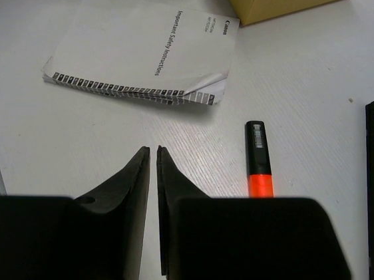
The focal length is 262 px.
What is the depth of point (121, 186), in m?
0.090
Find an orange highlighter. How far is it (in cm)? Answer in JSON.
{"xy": [259, 168], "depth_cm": 32.4}
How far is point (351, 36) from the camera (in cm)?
40.7
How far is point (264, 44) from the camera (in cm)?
40.3
